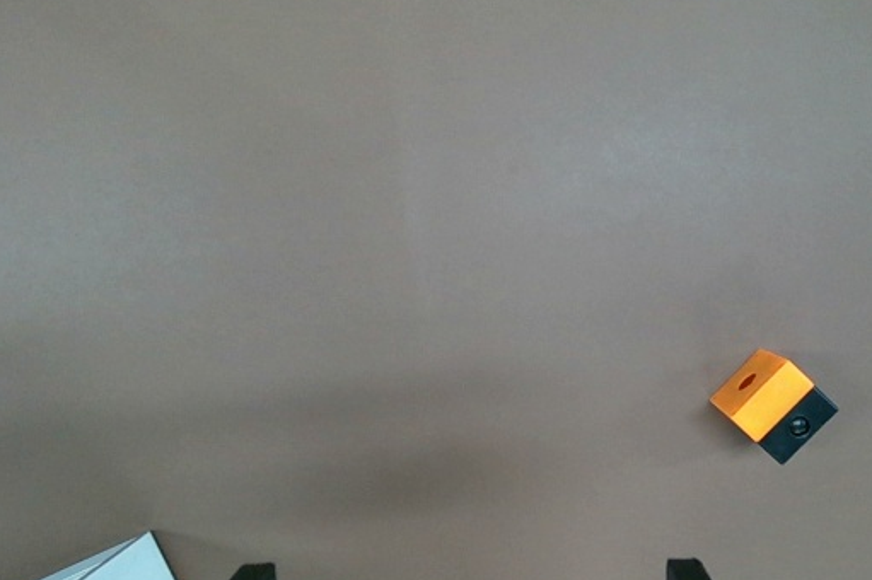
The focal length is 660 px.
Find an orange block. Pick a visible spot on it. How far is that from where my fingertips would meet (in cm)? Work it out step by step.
Where the fingertips would meet: pixel (472, 572), depth ~ 16.4 cm
Orange block: pixel (768, 388), depth ~ 57.2 cm
Forward = object depth - fingertip depth = 57.2 - 16.4 = 40.8 cm
Right of the fingertips ~ 23.0 cm
Down from the fingertips ~ -1.1 cm
Total distance = sqrt(forward**2 + right**2 + down**2) = sqrt(40.8**2 + 23.0**2 + (-1.1)**2) = 46.8 cm
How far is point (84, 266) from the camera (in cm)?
64.9
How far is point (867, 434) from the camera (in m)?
0.647
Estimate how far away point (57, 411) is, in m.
0.667
